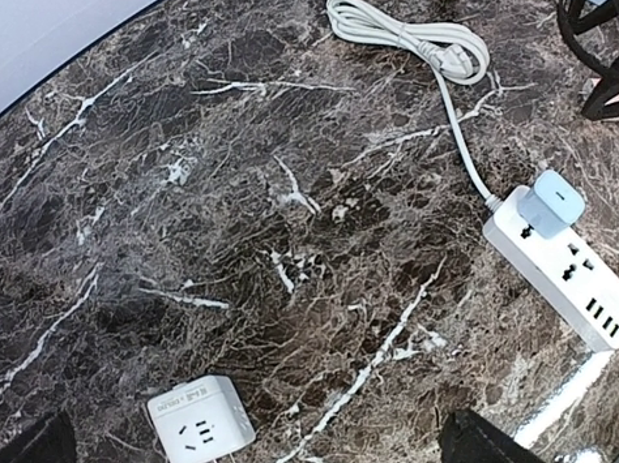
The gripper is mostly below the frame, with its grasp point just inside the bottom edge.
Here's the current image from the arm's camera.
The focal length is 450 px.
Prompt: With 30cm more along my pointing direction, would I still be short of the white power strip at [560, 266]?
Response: No.

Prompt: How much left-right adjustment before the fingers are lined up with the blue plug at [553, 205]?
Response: Right by 21.2cm.

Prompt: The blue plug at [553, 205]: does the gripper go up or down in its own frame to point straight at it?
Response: Down.

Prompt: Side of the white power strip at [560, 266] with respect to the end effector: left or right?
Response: Right.

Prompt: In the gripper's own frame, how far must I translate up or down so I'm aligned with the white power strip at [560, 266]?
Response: Down by 7.5cm.

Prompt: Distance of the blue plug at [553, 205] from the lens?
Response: 27.3cm.

